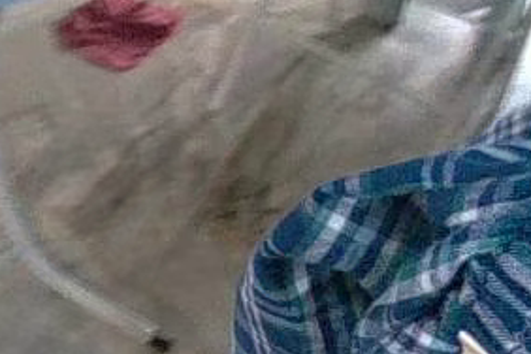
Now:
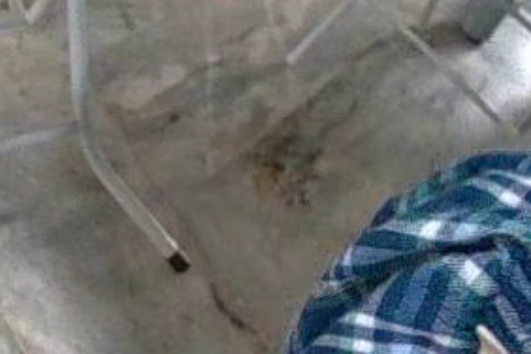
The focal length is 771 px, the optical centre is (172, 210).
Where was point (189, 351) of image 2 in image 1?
out of view
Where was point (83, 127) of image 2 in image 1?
[27, 242]
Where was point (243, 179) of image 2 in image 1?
[201, 238]
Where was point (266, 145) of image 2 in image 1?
[215, 197]
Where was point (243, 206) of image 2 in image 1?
[209, 264]
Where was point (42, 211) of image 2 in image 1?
[14, 337]
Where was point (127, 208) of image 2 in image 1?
[92, 308]
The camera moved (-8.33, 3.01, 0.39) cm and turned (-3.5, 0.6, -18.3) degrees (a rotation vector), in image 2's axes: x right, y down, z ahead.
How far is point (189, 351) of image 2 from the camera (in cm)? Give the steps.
Match in image 1: out of view, so can't triangulate
Depth by eye: about 100.1 cm
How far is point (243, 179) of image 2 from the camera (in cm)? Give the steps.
Match in image 1: (201, 238)
Lens distortion: small
Without the rotation = (201, 238) rotated by (3.5, -0.6, 18.3) degrees = (190, 198)
Parallax in x = 190 - 243 = -53 px
Pixels from centre = 190 - 172 = 18 px
Depth = (focal length * move right - pixels from centre * move ahead) / parallax = (771 * (-8.33) - 18 * 0.39) / (-53) = (-6422.43 - 7.02) / (-53) = -6429.45 / (-53) = 121.3 cm
